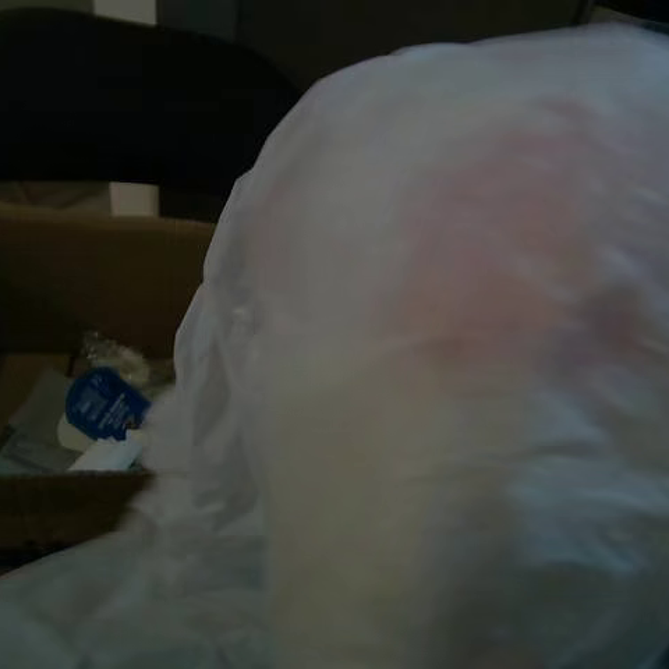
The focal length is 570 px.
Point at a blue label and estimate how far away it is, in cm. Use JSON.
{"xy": [103, 404], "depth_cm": 51.2}
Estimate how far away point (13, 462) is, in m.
0.49
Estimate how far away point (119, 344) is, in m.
0.60
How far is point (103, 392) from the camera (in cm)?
51.8
